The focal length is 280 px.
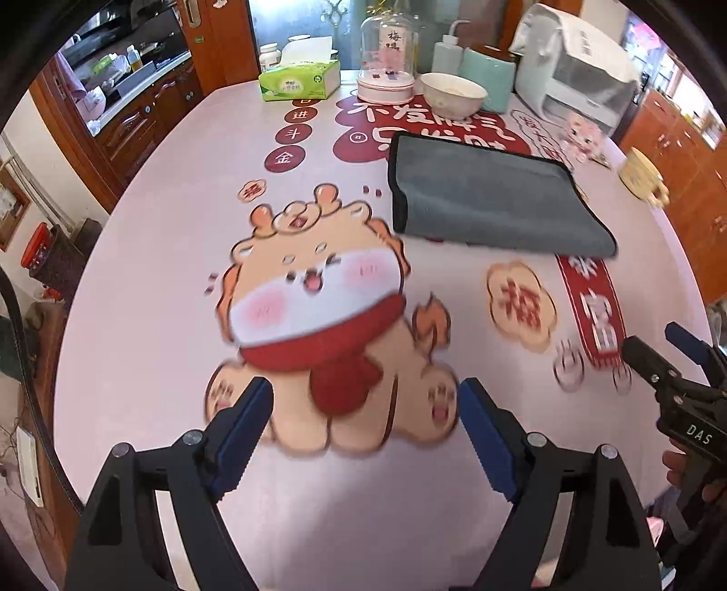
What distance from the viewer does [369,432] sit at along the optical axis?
19.4 cm

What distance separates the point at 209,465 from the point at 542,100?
715mm

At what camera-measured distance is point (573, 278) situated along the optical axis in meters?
0.249

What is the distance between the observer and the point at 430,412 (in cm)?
19.9

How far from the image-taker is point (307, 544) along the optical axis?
0.509 feet

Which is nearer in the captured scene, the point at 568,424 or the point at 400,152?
the point at 568,424

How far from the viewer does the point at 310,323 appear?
22.9 centimetres

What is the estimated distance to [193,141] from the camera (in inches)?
14.42

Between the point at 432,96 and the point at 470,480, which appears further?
the point at 432,96

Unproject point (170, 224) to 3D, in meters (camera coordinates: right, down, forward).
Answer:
(-0.241, -0.105, 0.281)

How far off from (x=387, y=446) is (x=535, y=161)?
0.425 meters

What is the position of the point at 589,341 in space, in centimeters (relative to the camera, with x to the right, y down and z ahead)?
(23.7, 3.5, 21.9)

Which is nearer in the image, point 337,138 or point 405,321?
point 405,321

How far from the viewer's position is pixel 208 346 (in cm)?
22.0

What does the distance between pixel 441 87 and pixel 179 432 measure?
59.3 centimetres

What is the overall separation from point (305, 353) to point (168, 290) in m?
0.168

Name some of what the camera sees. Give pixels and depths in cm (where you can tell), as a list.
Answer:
- towel [486,196]: 27.6 cm
- green tissue box [300,82]: 36.7 cm
- glass dome [389,59]

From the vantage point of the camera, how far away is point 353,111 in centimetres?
38.0
